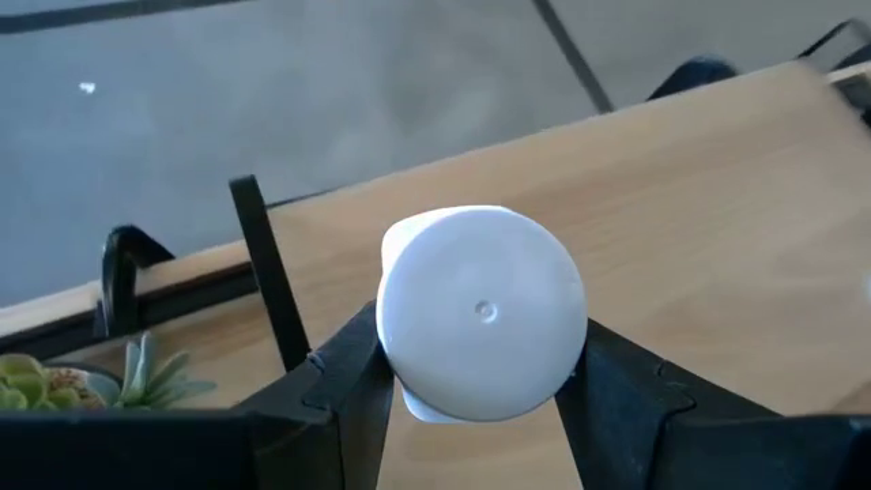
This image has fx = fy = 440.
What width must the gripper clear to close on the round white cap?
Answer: 4.0 cm.
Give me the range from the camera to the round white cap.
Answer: 8.2 cm.
